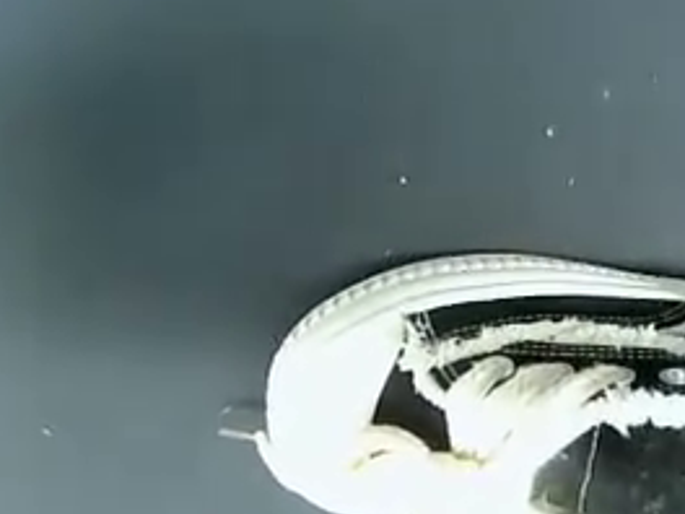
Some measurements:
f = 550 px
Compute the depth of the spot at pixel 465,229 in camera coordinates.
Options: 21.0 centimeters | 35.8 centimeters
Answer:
21.0 centimeters
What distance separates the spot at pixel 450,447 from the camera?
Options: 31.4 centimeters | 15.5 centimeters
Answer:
15.5 centimeters
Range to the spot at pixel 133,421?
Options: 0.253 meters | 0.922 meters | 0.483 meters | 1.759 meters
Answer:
0.253 meters
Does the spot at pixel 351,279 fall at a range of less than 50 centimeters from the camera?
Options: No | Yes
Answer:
Yes
